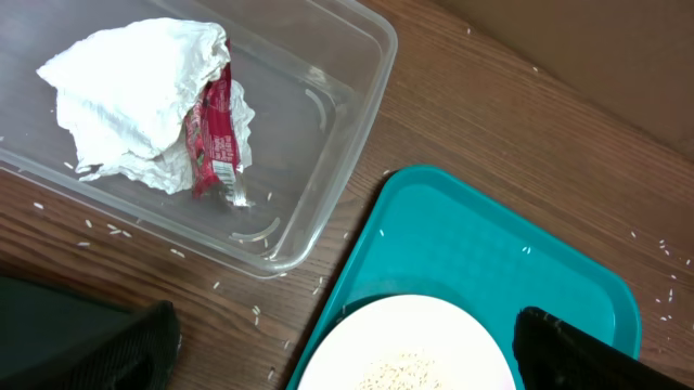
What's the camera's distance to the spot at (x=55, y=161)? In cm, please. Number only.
25.3
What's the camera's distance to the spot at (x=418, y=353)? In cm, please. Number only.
28.9
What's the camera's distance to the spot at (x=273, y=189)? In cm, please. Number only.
29.4
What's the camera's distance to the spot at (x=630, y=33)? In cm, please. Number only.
34.4
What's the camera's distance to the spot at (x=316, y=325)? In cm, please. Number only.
27.0
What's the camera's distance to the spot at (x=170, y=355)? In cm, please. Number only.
9.2
